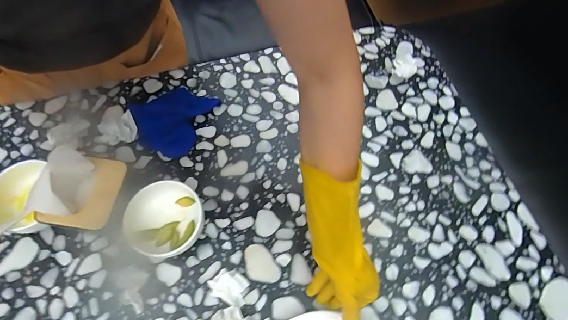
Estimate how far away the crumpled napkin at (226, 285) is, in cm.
47.9
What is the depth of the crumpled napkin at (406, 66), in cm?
64.5
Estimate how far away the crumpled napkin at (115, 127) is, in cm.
58.2
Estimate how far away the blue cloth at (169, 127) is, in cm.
60.2
